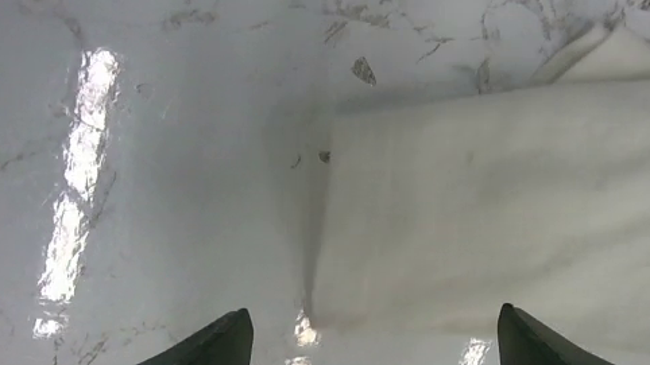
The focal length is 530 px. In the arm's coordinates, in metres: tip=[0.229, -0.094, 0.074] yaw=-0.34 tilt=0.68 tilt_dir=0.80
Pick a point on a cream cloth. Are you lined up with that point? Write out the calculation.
Cream cloth: at (627, 209)
Going straight down, the gripper lands at: (321, 263)
Error right in the picture ≈ 0.146 m
Error up in the picture ≈ 0.012 m
Picture right, in the arm's axes = (cos(yaw), sin(yaw)) = (cos(-0.34), sin(-0.34)) = (0.943, -0.333)
Picture up, in the arm's axes = (-sin(yaw), cos(yaw)) = (0.333, 0.943)
Move = error right × picture right + error up × picture up = 0.146 × (0.943, -0.333) + 0.012 × (0.333, 0.943) = (0.142, -0.037) m
New position = tip + move = (0.229, -0.094) + (0.142, -0.037) = (0.371, -0.131) m
Distance to move = √(0.142² + (-0.037)²) = 0.147 m
Lined up (within 0.02 m)? 0.147 ≥ 0.02, so no
